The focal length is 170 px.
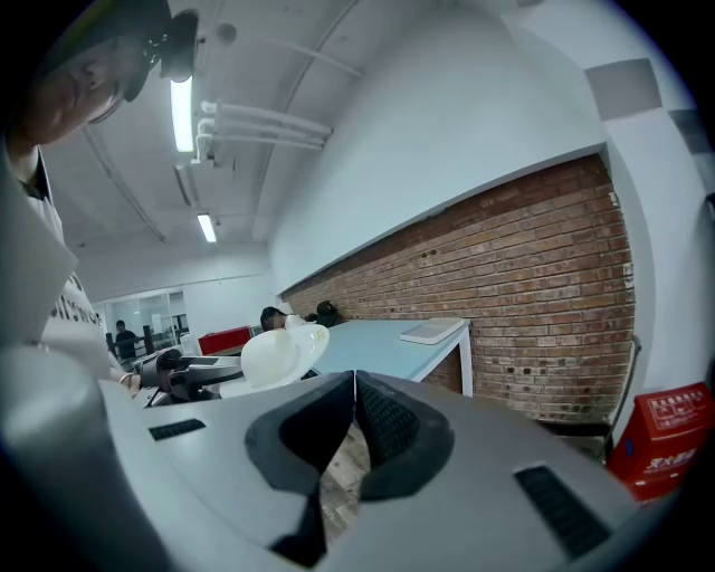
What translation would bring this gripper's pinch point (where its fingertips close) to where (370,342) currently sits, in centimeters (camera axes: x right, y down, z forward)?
(9.3, 26.4, 85.1)

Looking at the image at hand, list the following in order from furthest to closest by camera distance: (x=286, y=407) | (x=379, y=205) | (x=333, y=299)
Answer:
(x=333, y=299) > (x=379, y=205) > (x=286, y=407)

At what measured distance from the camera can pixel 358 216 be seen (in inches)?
54.02

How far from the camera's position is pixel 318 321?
2201 millimetres

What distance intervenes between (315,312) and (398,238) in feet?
6.271

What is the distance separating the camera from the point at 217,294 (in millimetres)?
3559

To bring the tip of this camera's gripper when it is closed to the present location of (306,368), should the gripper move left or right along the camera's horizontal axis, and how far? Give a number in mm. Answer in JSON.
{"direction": "left", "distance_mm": 48}

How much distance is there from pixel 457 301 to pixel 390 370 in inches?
26.72

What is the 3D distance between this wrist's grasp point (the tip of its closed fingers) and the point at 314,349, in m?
0.107

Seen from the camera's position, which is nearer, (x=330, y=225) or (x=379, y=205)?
(x=379, y=205)

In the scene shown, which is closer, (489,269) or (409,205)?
(489,269)

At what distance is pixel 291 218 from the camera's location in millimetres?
2683

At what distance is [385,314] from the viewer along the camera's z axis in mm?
1479

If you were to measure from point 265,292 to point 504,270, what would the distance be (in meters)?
4.781

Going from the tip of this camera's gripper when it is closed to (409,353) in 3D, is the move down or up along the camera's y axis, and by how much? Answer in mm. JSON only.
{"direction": "down", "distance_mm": 227}

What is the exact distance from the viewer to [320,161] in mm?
1741

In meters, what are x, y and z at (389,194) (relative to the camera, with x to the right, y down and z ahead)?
(0.236, -0.651, 1.082)

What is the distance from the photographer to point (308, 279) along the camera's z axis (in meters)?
2.760

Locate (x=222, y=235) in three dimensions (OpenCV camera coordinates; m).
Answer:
(-3.240, -1.297, 3.419)

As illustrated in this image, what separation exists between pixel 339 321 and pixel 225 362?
199.2 cm

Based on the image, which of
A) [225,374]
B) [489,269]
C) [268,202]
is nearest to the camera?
[225,374]

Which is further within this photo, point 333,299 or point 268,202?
point 268,202

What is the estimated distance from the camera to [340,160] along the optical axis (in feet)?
4.745

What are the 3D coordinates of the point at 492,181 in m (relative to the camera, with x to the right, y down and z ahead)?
(0.656, -0.513, 0.602)

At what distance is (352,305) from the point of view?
186.6 cm

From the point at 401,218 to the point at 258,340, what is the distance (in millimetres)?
1086

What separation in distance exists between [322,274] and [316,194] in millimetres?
1046
